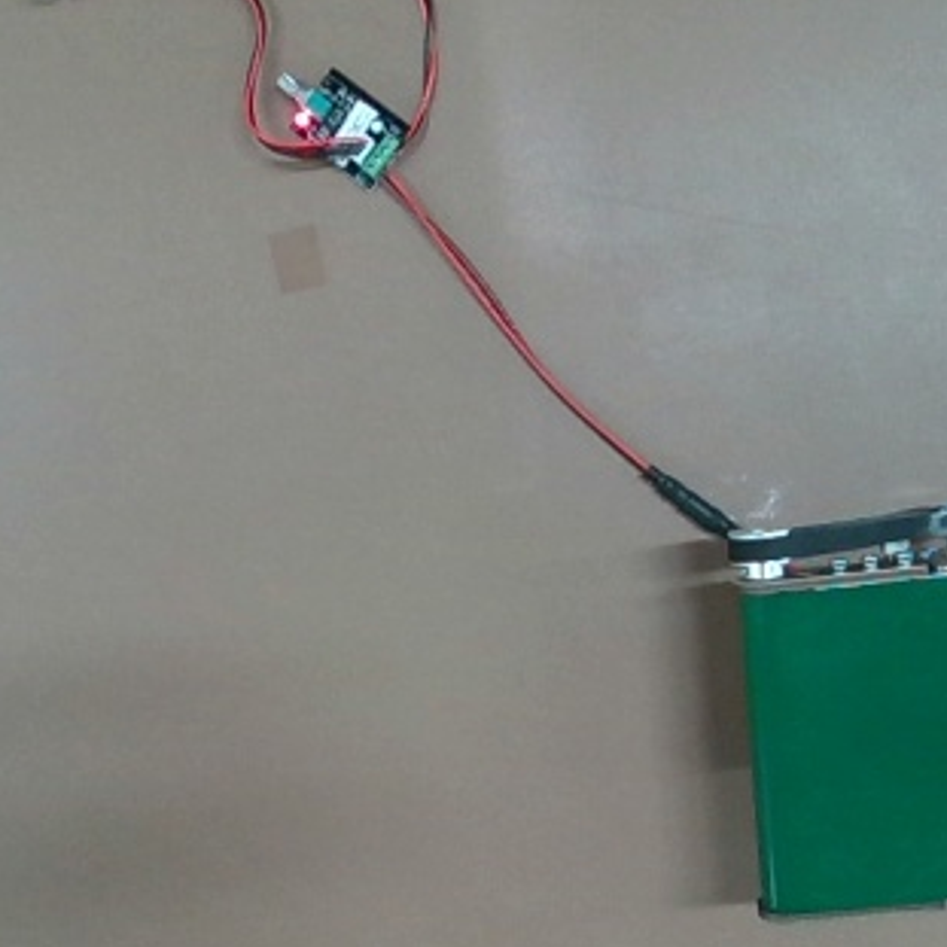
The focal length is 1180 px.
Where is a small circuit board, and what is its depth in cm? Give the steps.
Pixel: (336, 111)
Opposite edges: (286, 76), (391, 159)
Size in pixels = sqrt((391 - 286)**2 + (159 - 76)**2) = 134 px
Actual size ~ 6.5 cm
Distance from the camera = focal length * actual size / size in pixels = 1180 * 6.5 / 134 = 57.2 cm
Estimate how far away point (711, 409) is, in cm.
57.5
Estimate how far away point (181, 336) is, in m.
0.58
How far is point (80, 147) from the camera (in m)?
0.57
